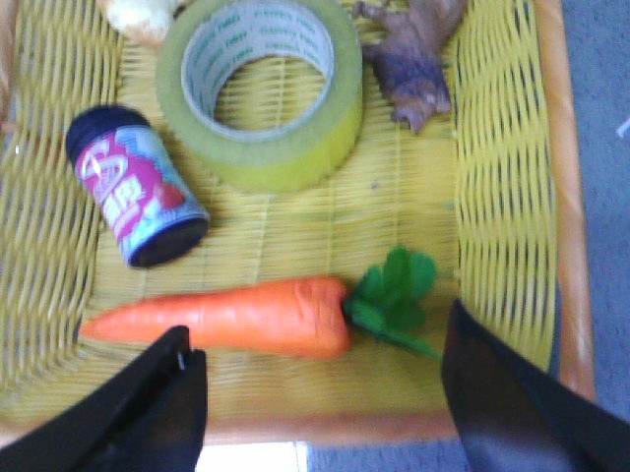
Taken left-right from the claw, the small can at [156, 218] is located 0.081 meters left.
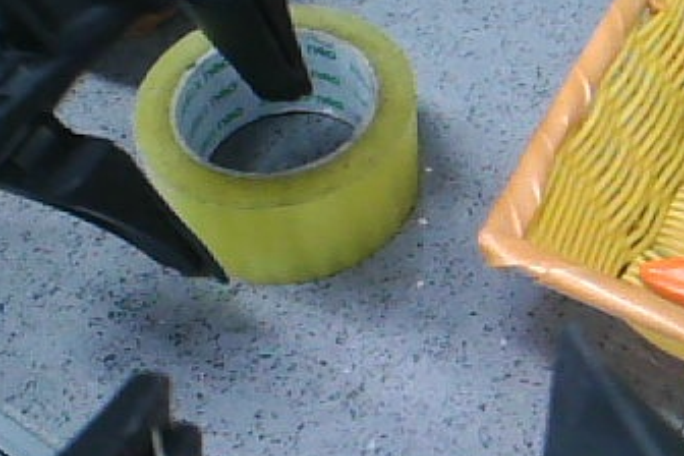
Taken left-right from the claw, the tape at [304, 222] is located 0.020 meters left.
